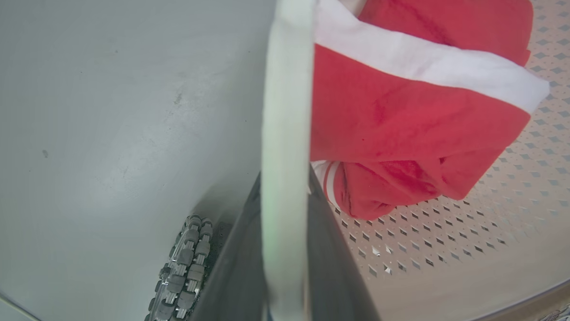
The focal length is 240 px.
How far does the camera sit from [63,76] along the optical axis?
1.223 feet

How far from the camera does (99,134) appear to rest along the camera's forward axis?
0.41 meters

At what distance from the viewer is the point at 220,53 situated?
391mm

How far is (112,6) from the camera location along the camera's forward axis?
35.2 cm

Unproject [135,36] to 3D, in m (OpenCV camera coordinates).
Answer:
(-0.241, -0.199, 0.365)

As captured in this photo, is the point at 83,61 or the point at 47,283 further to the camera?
the point at 47,283

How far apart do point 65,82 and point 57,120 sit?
0.221 feet

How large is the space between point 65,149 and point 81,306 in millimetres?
363

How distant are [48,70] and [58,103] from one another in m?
0.05

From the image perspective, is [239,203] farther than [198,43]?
Yes

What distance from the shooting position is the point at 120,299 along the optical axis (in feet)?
1.71

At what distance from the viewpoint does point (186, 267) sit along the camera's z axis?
1.276 feet

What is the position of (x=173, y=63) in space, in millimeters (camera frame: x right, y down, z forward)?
(-185, -161, 384)

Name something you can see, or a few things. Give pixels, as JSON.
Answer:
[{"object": "white side handle", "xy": [286, 104]}]

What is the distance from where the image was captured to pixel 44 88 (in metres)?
0.38

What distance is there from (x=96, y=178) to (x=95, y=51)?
221 mm

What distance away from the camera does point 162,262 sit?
0.50 metres

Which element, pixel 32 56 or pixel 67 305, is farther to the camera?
pixel 67 305
